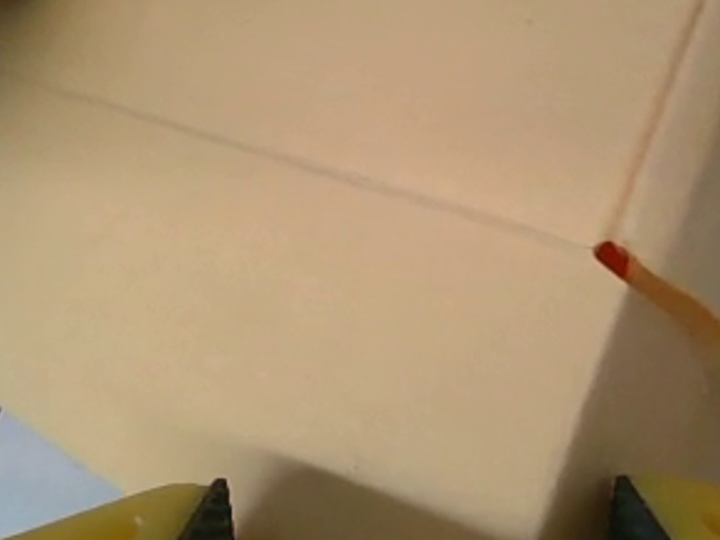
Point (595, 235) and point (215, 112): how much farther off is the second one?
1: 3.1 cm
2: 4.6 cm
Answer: 1
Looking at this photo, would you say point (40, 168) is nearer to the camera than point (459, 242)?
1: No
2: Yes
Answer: 1
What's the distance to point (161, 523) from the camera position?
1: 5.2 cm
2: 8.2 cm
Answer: 2
